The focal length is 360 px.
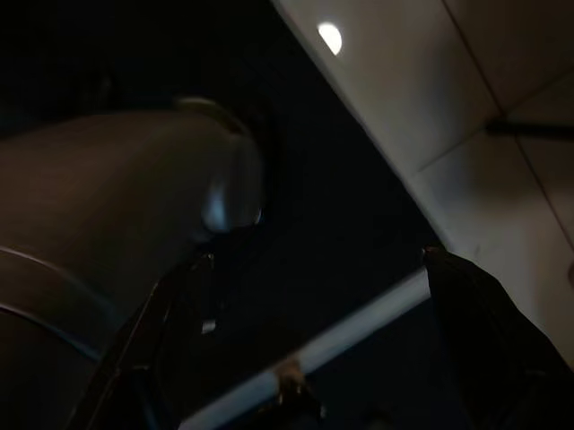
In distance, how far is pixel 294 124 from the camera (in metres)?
0.559

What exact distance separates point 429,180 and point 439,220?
7.4cm

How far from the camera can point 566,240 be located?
0.634 m

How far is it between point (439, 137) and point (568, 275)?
0.365 metres

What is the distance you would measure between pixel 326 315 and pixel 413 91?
1.323 feet

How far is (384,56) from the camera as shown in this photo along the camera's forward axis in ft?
1.756

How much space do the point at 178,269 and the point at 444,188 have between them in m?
0.578

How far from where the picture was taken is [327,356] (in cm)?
68.0

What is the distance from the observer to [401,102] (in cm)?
55.5

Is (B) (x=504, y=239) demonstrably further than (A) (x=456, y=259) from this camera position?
Yes

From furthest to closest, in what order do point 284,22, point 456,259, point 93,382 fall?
1. point 284,22
2. point 456,259
3. point 93,382

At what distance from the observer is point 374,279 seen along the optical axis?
2.066 feet

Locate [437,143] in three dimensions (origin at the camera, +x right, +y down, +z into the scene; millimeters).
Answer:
(238, -111, 575)

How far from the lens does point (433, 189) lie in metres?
0.595

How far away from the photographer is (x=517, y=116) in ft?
1.841

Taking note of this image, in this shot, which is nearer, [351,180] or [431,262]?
[431,262]

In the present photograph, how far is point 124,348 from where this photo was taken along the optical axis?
0.072 meters

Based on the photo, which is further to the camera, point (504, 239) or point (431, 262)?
point (504, 239)

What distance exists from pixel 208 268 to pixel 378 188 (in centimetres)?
51.8

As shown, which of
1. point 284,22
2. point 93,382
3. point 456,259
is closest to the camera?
point 93,382

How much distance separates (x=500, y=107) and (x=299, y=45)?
1.070 ft

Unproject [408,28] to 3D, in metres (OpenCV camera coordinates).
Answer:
(0.176, -0.270, 0.525)

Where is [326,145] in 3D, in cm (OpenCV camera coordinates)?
(6.0, -10.6, 57.0)
